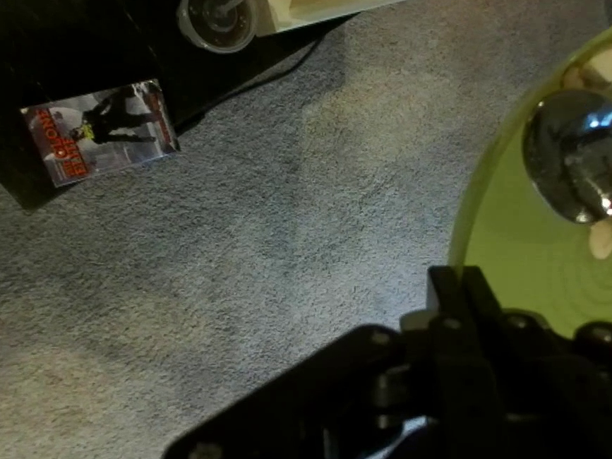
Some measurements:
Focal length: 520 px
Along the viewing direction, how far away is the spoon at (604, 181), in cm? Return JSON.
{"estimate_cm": 17.9}

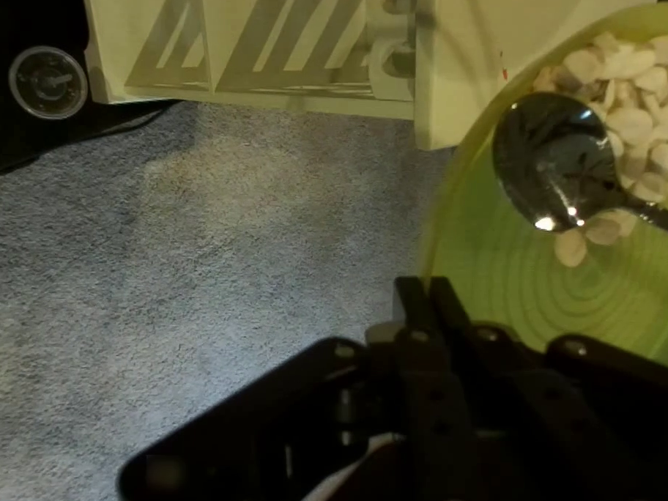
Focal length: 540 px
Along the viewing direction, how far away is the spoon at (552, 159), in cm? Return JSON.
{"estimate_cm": 18.6}

